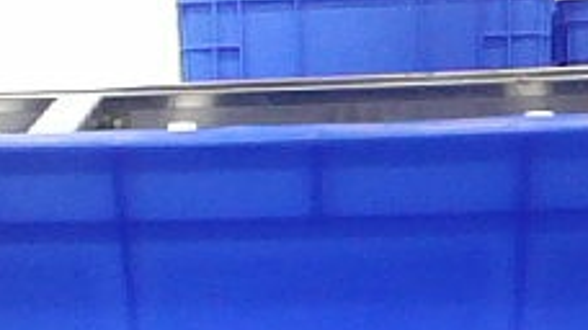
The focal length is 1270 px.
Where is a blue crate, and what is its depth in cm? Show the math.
Pixel: (478, 14)
Opposite edges: (182, 28), (553, 12)
Size in pixels = sqrt((553 - 182)^2 + (28 - 12)^2) = 371 px
True size: about 42.1 cm
Depth = focal length * true size / size in pixels = 1270 * 42.1 / 371 = 144.1 cm
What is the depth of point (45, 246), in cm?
45.7
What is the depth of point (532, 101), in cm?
108.9
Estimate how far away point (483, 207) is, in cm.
43.5
